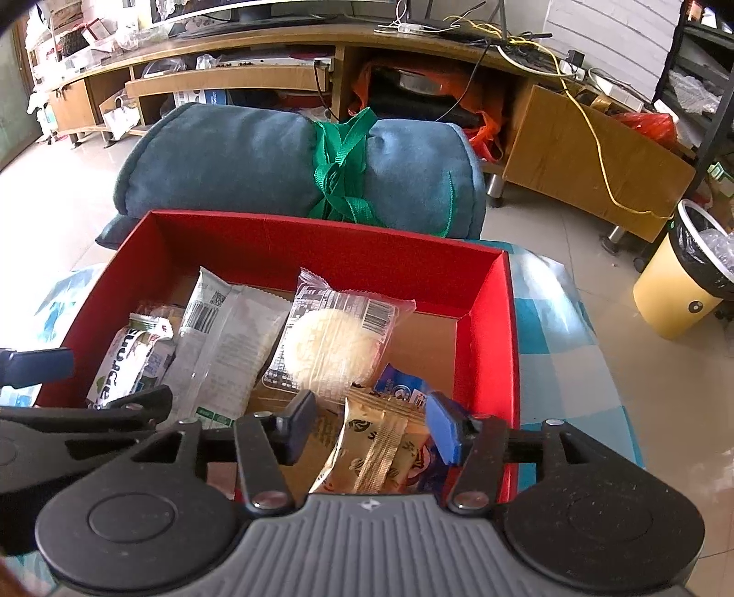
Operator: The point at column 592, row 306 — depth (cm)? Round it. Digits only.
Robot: 67
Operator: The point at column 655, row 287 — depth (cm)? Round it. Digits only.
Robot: 61
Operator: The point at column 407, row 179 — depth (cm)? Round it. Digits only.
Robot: 30
